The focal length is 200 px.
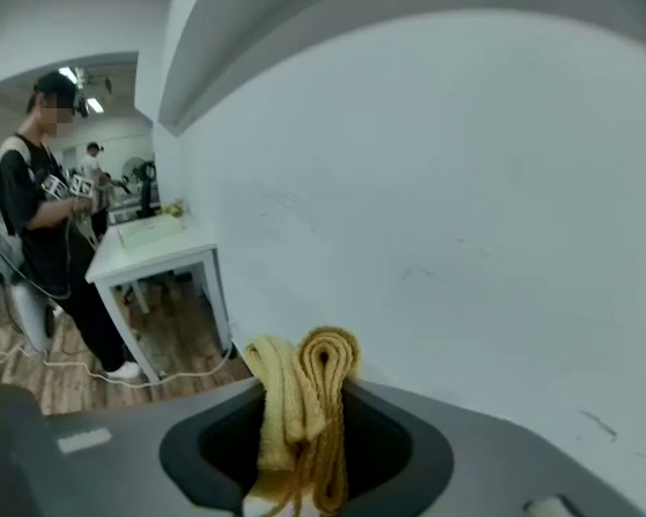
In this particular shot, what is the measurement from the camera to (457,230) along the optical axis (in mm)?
196

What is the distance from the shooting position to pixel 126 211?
1.618 meters

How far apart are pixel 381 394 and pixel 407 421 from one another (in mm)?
21

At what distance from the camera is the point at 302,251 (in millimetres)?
406

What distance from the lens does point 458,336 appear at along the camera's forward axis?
0.681 ft

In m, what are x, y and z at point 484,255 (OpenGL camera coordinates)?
(0.163, 0.007, -0.179)

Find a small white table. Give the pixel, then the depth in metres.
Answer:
[157,248], 0.795 metres

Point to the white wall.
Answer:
(526, 211)

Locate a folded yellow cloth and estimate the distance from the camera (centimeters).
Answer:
(283, 421), 7.2 centimeters

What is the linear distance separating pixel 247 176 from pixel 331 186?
316 mm

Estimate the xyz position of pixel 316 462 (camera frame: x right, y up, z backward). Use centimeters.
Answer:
(-0.1, -9.4, -6.8)

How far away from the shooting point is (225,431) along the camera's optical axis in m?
0.054

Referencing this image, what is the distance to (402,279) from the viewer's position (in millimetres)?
256

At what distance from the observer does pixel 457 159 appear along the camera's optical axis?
181 mm

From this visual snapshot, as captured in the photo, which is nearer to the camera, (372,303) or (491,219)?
(491,219)

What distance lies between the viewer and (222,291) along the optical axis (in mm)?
1035

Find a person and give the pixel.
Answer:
(39, 198)

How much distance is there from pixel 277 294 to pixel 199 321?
51.34 inches

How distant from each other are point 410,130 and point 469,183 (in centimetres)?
9.0

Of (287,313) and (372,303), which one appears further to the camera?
(287,313)

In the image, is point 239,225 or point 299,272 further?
point 239,225
